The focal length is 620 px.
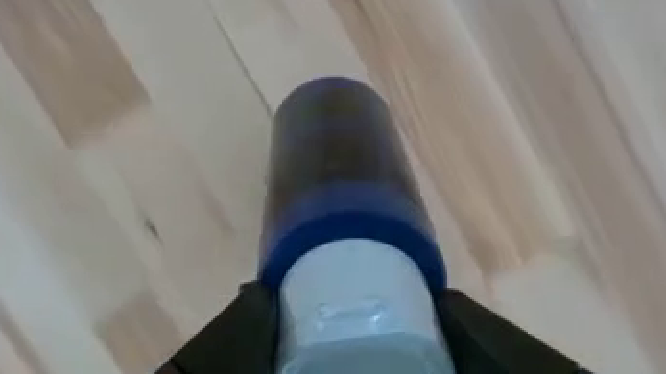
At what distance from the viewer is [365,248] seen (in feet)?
0.327

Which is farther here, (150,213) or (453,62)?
(150,213)

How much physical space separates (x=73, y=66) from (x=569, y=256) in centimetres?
23.3

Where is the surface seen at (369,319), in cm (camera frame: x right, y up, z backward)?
(0.5, -1.8, -8.6)

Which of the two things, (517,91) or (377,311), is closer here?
(377,311)

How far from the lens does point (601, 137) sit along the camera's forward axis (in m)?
0.266

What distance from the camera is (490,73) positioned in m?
0.263

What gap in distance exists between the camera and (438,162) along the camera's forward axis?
0.893ft

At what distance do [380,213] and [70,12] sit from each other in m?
0.220

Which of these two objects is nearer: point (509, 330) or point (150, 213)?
point (509, 330)

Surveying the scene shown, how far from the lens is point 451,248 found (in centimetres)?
28.0

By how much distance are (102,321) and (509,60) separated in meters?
0.221

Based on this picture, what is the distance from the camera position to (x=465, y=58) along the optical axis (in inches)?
10.34

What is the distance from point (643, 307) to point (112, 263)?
24.2 cm

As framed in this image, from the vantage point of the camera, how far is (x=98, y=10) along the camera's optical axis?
267mm

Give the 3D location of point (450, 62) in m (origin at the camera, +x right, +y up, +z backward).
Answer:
(0.048, 0.051, -0.263)

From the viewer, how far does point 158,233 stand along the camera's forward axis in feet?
0.939
